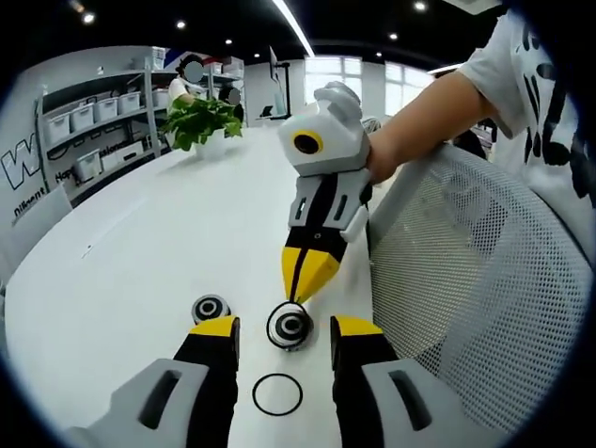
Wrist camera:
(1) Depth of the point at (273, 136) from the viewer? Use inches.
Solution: It's about 46.8 in away.
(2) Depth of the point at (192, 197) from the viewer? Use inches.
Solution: It's about 17.9 in away.
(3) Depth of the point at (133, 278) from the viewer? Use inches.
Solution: It's about 8.9 in away.
